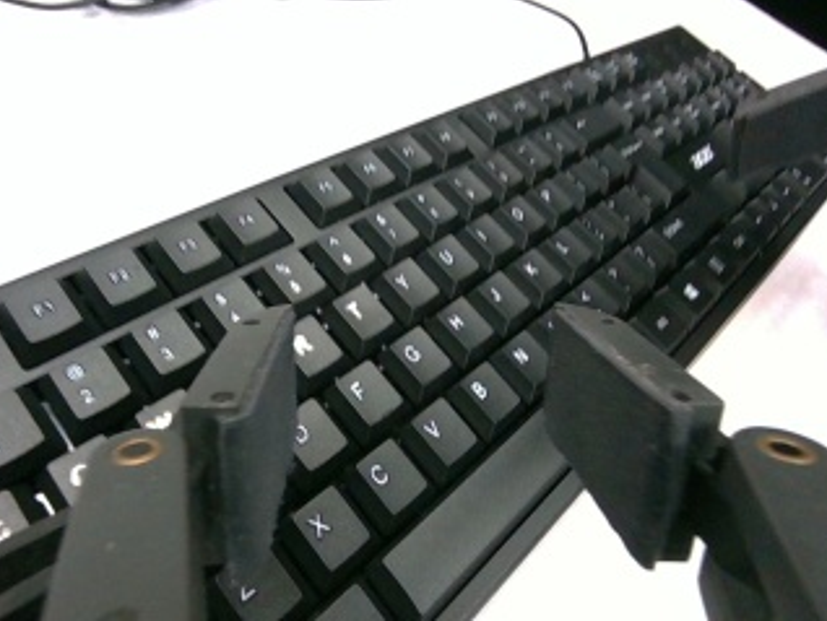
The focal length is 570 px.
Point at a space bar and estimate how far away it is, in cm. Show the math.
Pixel: (433, 562)
Opposite edges: (450, 496), (498, 544)
Size in pixels = √((498 - 450)² + (544 - 496)²) = 68 px
Real size ≈ 1.6 cm
Depth = focal length · real size / size in pixels = 570 · 1.6 / 68 = 13.4 cm
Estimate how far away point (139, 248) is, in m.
0.149
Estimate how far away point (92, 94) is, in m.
0.202
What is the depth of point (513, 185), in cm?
20.3
